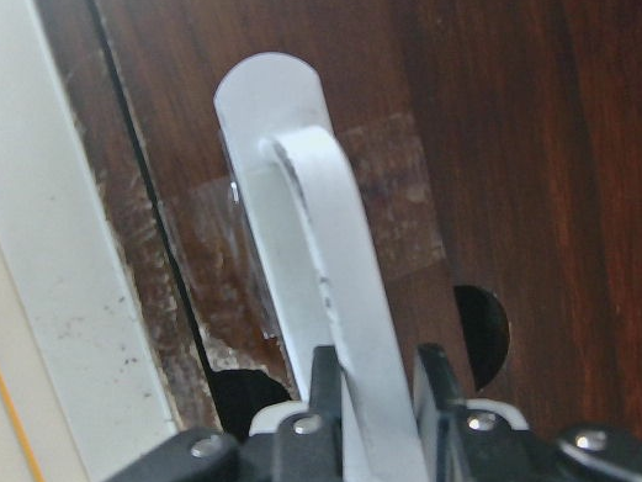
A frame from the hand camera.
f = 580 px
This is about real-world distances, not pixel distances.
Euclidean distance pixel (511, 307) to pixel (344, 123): 0.09 meters
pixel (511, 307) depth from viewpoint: 0.20 meters
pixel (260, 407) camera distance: 0.18 meters
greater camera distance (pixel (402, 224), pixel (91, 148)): pixel (402, 224)
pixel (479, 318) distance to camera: 0.19 meters
